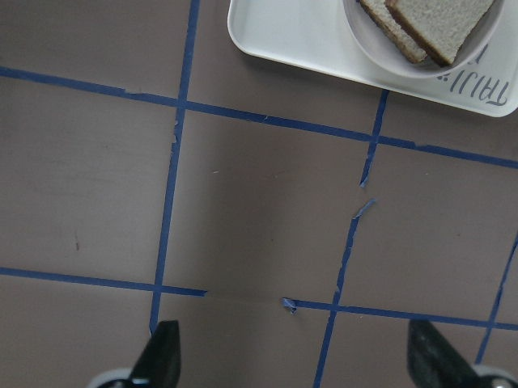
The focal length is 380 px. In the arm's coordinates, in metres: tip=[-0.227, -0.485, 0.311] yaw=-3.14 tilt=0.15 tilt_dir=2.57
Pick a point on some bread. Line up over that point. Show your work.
Bread: pixel (439, 24)
Where the gripper would land: (241, 194)
Error right in the picture ≈ 0.220 m
Error up in the picture ≈ 0.189 m
Picture right, in the arm's axes = (cos(yaw), sin(yaw)) = (cos(-3.14), sin(-3.14)) = (-1.000, -0.002)
Picture up, in the arm's axes = (-sin(yaw), cos(yaw)) = (0.002, -1.000)
Move = error right · picture right + error up · picture up = 0.220 · (-1.000, -0.002) + 0.189 · (0.002, -1.000) = (-0.220, -0.189) m
New position = tip + move = (-0.227, -0.485) + (-0.220, -0.189) = (-0.447, -0.674) m
Distance to move = √((-0.220)² + (-0.189)²) = 0.290 m
Lined up before moving (within 0.02 m)? 0.290 ≥ 0.02, so no
